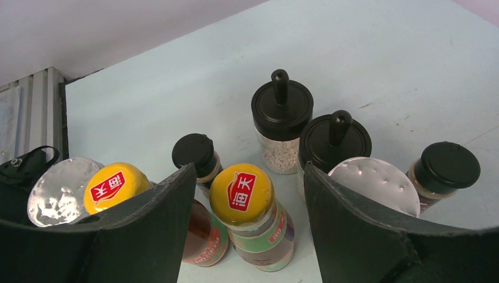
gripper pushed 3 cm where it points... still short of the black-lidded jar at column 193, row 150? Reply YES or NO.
YES

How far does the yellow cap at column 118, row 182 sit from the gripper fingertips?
The yellow cap at column 118, row 182 is 7.2 cm away.

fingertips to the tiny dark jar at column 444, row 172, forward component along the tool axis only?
Roughly 2.5 cm.

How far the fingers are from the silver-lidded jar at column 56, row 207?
About 14.7 cm straight-line.

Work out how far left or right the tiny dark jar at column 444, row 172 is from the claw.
15.5 cm right or so.

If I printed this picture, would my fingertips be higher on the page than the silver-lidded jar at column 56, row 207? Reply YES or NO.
YES.

